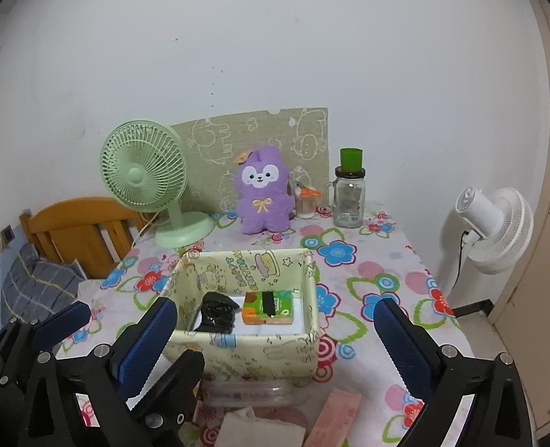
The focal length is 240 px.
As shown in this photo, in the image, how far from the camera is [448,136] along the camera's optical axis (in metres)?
0.559

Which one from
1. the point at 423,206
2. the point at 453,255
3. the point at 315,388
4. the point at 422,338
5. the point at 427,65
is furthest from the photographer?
the point at 453,255

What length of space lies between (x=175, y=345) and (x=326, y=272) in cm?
29.6

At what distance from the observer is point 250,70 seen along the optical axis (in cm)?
52.2

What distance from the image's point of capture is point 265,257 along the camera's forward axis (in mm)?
342

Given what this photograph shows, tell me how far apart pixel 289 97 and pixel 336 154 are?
20.1 cm

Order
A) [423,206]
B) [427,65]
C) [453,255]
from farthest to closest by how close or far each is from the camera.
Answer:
[453,255]
[423,206]
[427,65]

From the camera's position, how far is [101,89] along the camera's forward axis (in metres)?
0.515

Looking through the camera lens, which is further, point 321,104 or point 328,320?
point 321,104

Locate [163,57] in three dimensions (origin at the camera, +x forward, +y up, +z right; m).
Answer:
(0.490, 0.465, -0.308)

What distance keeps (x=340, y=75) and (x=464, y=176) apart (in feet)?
1.743

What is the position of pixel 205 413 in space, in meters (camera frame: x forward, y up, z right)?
(0.211, -0.230, -0.085)

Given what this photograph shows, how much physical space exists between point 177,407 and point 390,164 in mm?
714

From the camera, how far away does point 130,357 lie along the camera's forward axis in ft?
0.199

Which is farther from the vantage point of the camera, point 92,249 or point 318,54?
point 92,249

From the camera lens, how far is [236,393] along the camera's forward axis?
0.715ft

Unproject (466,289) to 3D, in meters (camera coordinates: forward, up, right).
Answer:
(0.866, -0.317, 0.958)

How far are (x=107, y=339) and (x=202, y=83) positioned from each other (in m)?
0.631

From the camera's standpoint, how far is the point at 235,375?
0.838 feet

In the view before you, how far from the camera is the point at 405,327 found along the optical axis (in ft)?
0.255

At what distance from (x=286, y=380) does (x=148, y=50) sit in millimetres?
818

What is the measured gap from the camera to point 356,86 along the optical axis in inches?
20.78

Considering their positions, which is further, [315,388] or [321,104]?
[321,104]
